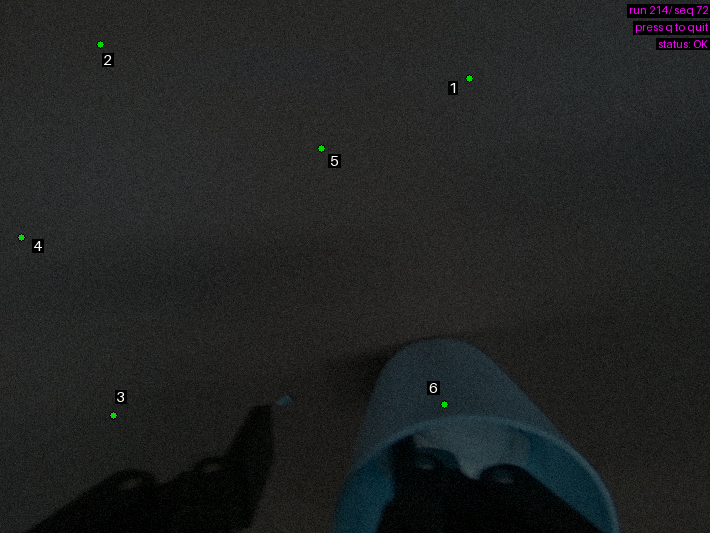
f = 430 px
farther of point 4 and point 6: point 4
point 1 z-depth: 0.167 meters
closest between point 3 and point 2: point 2
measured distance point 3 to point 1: 0.229 meters
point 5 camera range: 0.178 meters
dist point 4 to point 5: 0.148 meters
